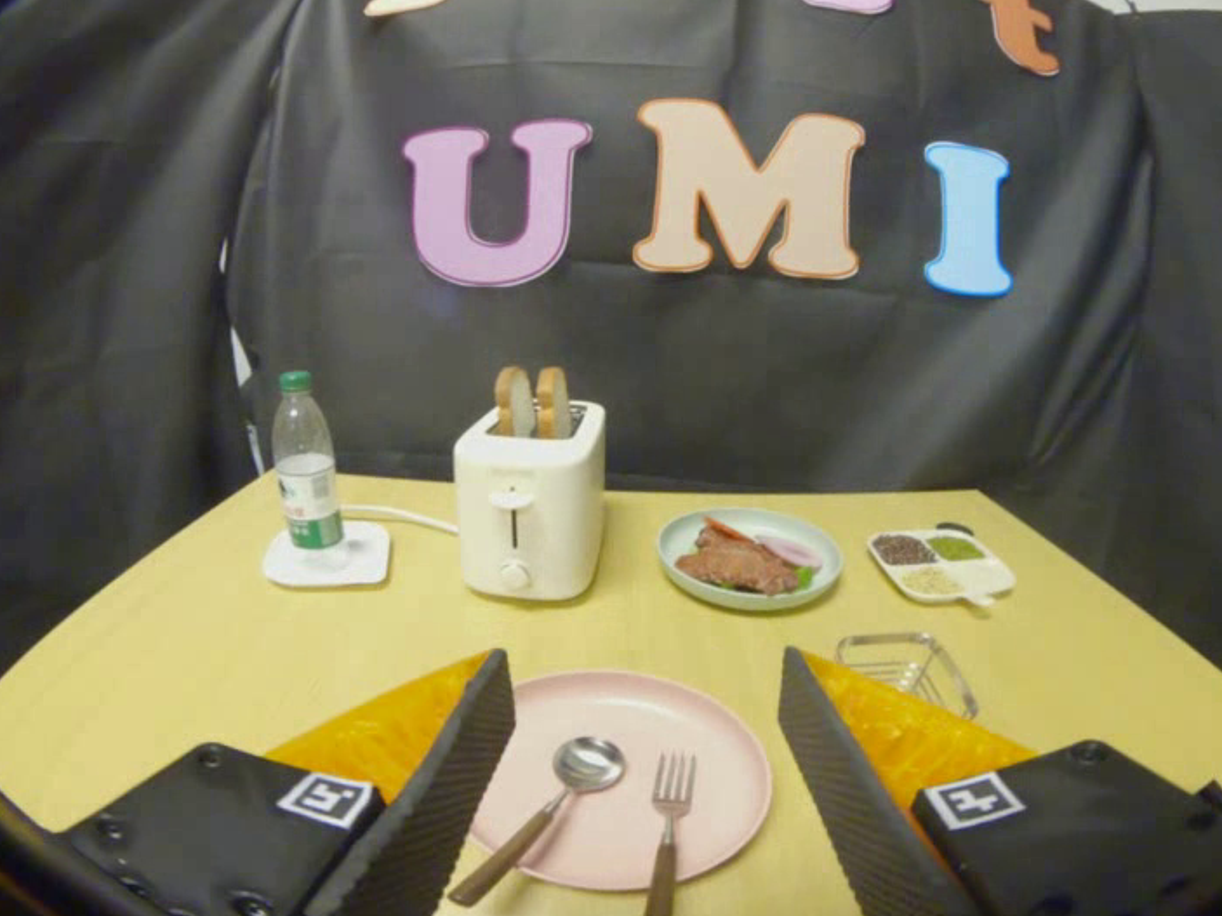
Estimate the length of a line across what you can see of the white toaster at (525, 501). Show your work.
Real span ≈ 12.6 cm
Edges: (458, 501), (602, 501)
Span in pixels = 602 - 458 = 144 px
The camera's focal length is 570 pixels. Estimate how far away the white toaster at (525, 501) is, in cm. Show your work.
Depth = focal length * real span / span in pixels = 570 * 12.6 / 144 = 49.9 cm
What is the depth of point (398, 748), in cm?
8.5
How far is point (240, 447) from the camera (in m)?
0.798
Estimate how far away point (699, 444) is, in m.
0.890
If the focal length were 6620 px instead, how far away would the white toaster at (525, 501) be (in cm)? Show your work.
Depth = focal length * real span / span in pixels = 6620 * 12.6 / 144 = 579.2 cm
